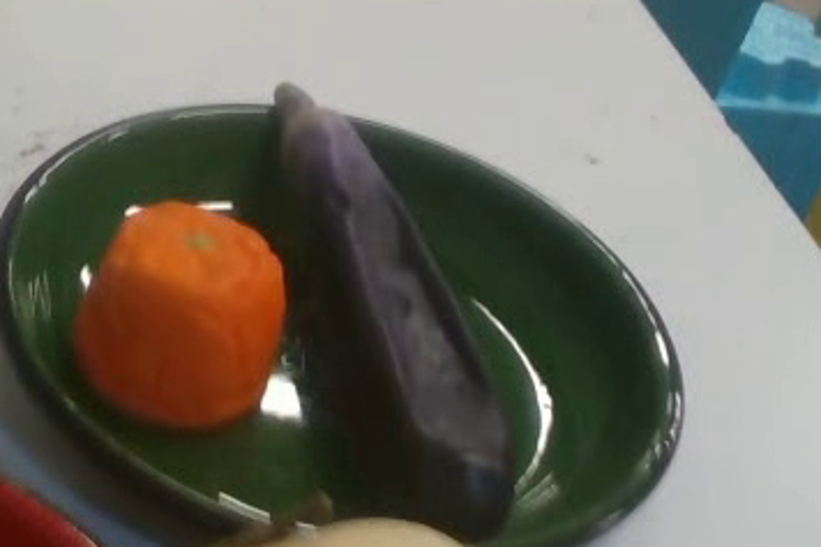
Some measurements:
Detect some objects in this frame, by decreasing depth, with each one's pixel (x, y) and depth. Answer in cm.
orange fruit: [181, 319]; 40.7 cm
purple eggplant: [420, 418]; 40.3 cm

